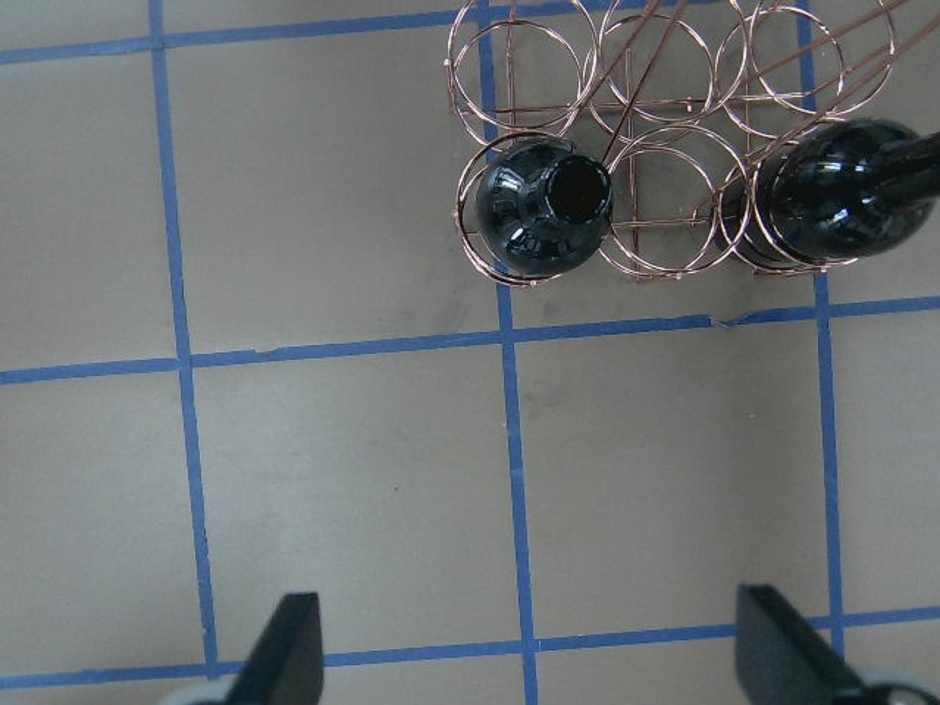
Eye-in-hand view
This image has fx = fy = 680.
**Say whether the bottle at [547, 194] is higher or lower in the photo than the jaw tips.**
Higher

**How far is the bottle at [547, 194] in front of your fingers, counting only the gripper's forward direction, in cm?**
About 11.0 cm

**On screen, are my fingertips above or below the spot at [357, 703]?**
Above

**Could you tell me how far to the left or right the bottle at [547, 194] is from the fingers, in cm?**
Right 1.6 cm

